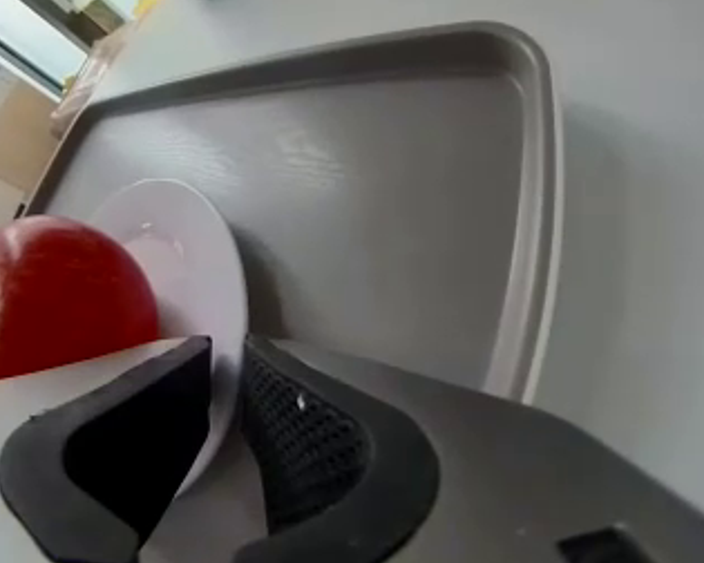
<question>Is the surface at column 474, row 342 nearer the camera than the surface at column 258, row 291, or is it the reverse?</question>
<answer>Of the surface at column 474, row 342 and the surface at column 258, row 291, the one in front from the camera's view is the surface at column 474, row 342.</answer>
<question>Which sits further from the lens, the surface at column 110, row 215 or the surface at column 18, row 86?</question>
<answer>Between the surface at column 18, row 86 and the surface at column 110, row 215, the more distant from the lens is the surface at column 18, row 86.</answer>
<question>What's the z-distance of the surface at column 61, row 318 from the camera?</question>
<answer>The surface at column 61, row 318 has a depth from the camera of 9.4 cm.</answer>
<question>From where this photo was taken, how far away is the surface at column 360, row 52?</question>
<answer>In camera coordinates, the surface at column 360, row 52 has a depth of 12.5 cm.</answer>
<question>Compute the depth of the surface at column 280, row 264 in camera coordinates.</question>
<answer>Measured from the camera, the surface at column 280, row 264 is 13.3 cm away.</answer>
